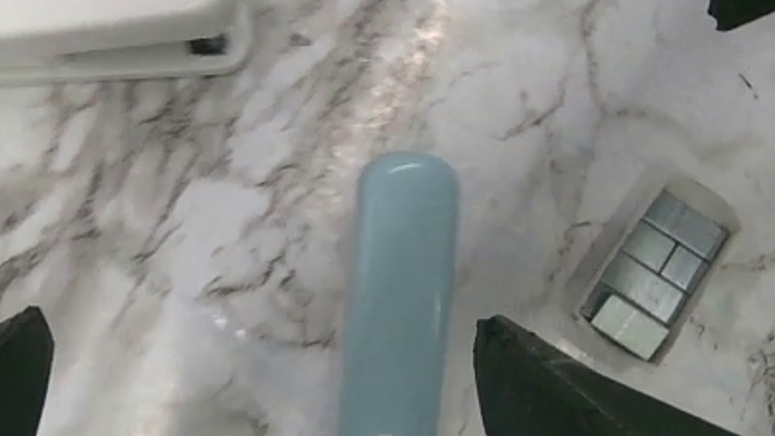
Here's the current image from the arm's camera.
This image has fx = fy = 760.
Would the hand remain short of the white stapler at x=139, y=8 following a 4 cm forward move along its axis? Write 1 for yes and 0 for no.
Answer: 1
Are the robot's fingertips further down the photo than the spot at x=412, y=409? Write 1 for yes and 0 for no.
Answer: 0
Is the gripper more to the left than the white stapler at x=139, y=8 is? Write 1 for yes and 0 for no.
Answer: 0
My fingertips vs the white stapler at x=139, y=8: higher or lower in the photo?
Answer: lower
